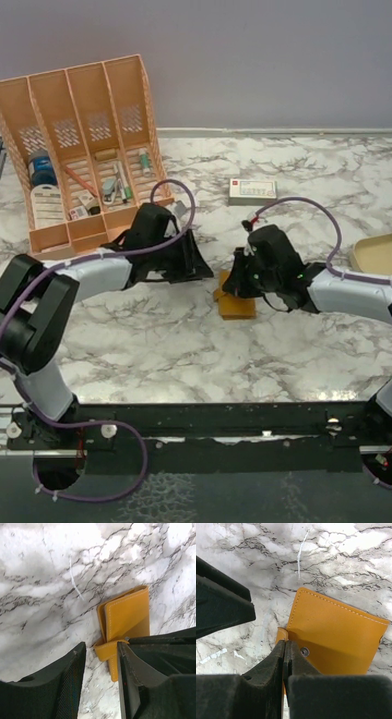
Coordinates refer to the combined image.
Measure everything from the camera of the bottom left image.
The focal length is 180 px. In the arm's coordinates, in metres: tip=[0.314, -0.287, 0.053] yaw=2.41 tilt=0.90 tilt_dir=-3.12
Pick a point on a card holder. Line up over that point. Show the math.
Card holder: at (127, 616)
Going straight down, the gripper lands at: (75, 632)
Offset right in the image ~ 0.053 m
Offset up in the image ~ 0.011 m
Image right, in the arm's axes = (cos(yaw), sin(yaw)) = (cos(2.41), sin(2.41)) = (-0.744, 0.668)
Image up, in the arm's axes = (-sin(yaw), cos(yaw)) = (-0.668, -0.744)
Move = offset right * image right + offset up * image up = 0.053 * (-0.744, 0.668) + 0.011 * (-0.668, -0.744) = (-0.047, 0.027) m
Goal = tip + move = (0.314, -0.287) + (-0.047, 0.027) = (0.267, -0.260) m
Distance to move = sqrt((-0.047)**2 + 0.027**2) = 0.054 m
Lined up already (within 0.02 m)? 0.054 >= 0.02, so no
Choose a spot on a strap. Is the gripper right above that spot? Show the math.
Strap: at (109, 650)
Going straight down, the gripper lands at: (75, 632)
Offset right in the image ~ 0.033 m
Offset up in the image ~ -0.024 m
Image right, in the arm's axes = (cos(yaw), sin(yaw)) = (cos(2.41), sin(2.41)) = (-0.744, 0.668)
Image up, in the arm's axes = (-sin(yaw), cos(yaw)) = (-0.668, -0.744)
Move = offset right * image right + offset up * image up = 0.033 * (-0.744, 0.668) + (-0.024) * (-0.668, -0.744) = (-0.009, 0.040) m
Goal = tip + move = (0.314, -0.287) + (-0.009, 0.040) = (0.305, -0.247) m
Distance to move = sqrt((-0.009)**2 + 0.040**2) = 0.041 m
Lined up (within 0.02 m)? 0.041 >= 0.02, so no
